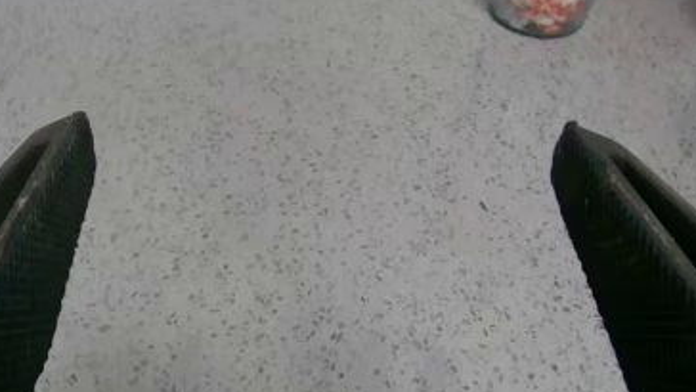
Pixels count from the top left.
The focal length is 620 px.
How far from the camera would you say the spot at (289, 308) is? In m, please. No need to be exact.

Looks like 0.31 meters.

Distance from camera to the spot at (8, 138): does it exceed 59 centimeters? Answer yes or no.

No.

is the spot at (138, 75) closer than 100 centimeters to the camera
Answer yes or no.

Yes.

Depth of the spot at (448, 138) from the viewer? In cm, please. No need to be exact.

Looks like 40 centimeters.

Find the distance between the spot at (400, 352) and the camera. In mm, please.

Depth: 297 millimeters.

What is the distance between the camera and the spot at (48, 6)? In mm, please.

That's 477 millimeters.

